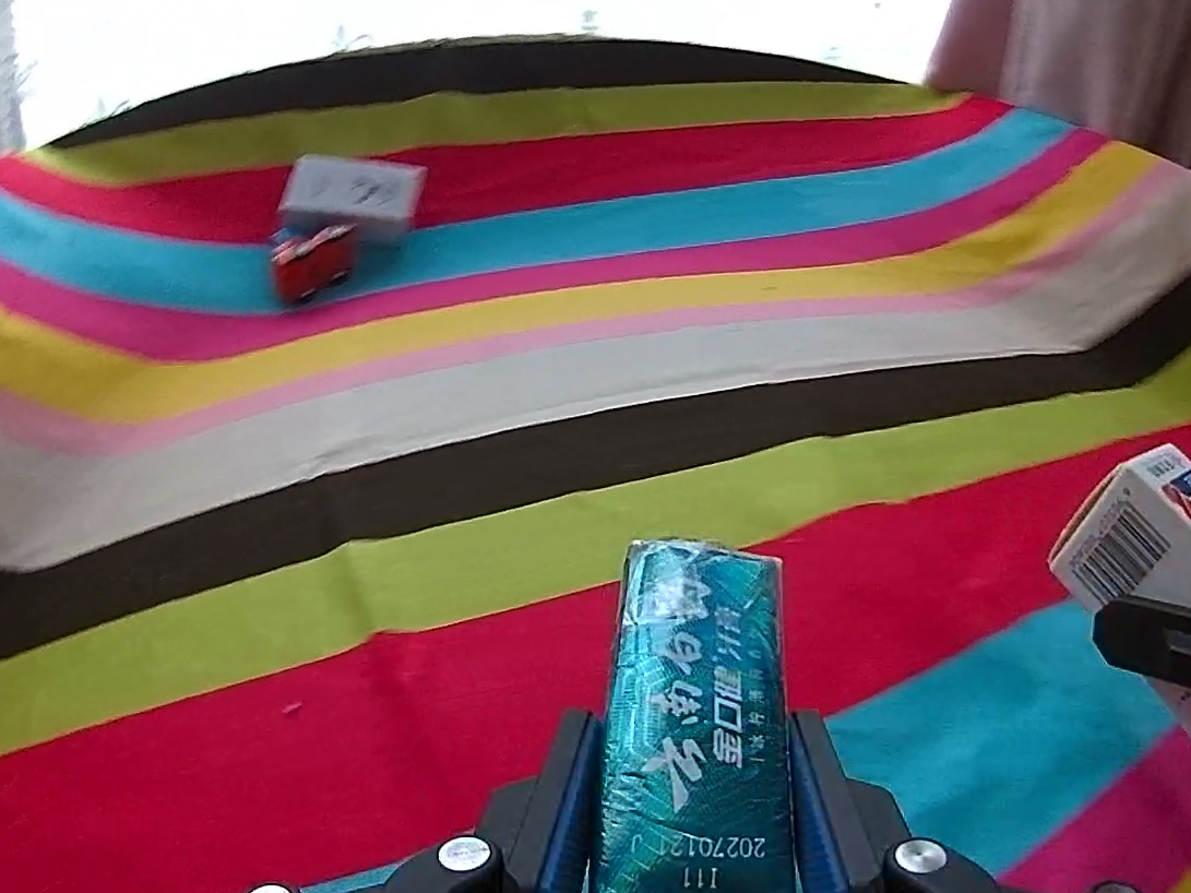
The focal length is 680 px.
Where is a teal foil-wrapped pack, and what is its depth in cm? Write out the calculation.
Position in the image: (697, 736)
Endpoints: (606, 734), (789, 737)
Size in pixels = √((789 - 606)² + (737 - 734)²) = 183 px
Physical size ≈ 3.0 cm
Distance from the camera = focal length · physical size / size in pixels = 680 · 3.0 / 183 = 11.1 cm
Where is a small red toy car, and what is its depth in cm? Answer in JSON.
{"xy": [314, 263], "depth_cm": 33.3}
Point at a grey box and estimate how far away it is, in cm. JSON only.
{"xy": [353, 198], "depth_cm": 35.1}
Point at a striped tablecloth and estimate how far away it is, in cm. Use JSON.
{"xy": [263, 560], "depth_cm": 22.9}
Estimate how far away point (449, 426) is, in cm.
29.3
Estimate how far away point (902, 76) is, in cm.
52.5
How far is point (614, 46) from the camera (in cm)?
43.3
